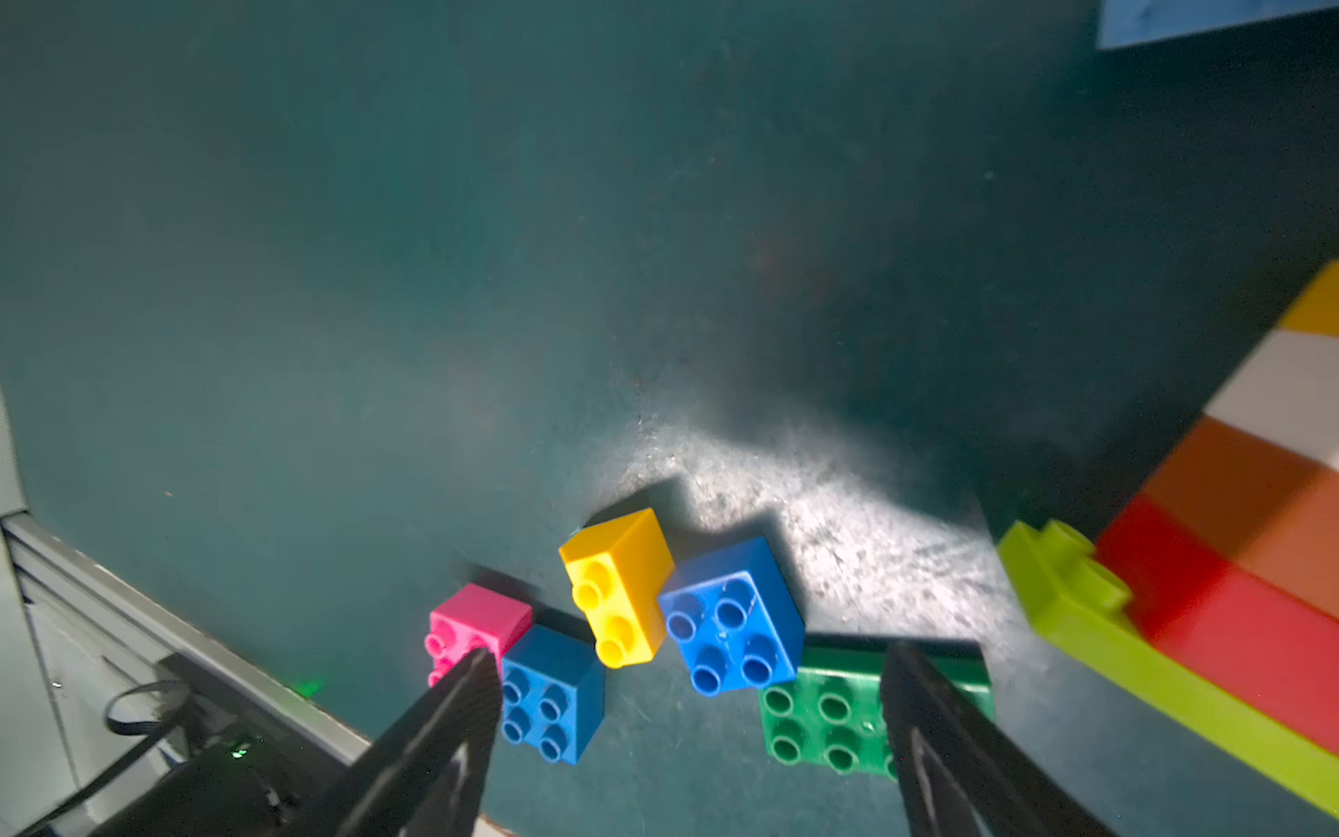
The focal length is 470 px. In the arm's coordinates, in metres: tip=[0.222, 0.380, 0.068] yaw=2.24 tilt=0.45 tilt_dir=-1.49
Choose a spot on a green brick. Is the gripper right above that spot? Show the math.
Green brick: pixel (825, 725)
Spot straight below the gripper: (731, 579)
Gap right in the image ≈ 0.028 m
Gap up in the image ≈ -0.045 m
Image right, in the arm's axes = (cos(yaw), sin(yaw)) = (cos(2.24), sin(2.24)) = (-0.620, 0.784)
Image up, in the arm's axes = (-sin(yaw), cos(yaw)) = (-0.784, -0.620)
Move = gap right · image right + gap up · image up = 0.028 · (-0.620, 0.784) + (-0.045) · (-0.784, -0.620) = (0.018, 0.050) m
New position = tip + move = (0.222, 0.380) + (0.018, 0.050) = (0.240, 0.430) m
Length of the move = √(0.018² + 0.050²) = 0.053 m
Lined up (within 0.02 m)? 0.053 ≥ 0.02, so no
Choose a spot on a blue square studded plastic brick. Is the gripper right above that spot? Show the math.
Blue square studded plastic brick: pixel (727, 605)
Spot straight below the gripper: (731, 579)
Gap right in the image ≈ 0.000 m
Gap up in the image ≈ -0.008 m
Image right, in the arm's axes = (cos(yaw), sin(yaw)) = (cos(2.24), sin(2.24)) = (-0.620, 0.784)
Image up, in the arm's axes = (-sin(yaw), cos(yaw)) = (-0.784, -0.620)
Move = gap right · image right + gap up · image up = 0.000 · (-0.620, 0.784) + (-0.008) · (-0.784, -0.620) = (0.006, 0.005) m
New position = tip + move = (0.222, 0.380) + (0.006, 0.005) = (0.228, 0.385) m
Length of the move = √(0.006² + 0.005²) = 0.008 m
Lined up (within 0.02 m)? 0.008 < 0.02, so yes
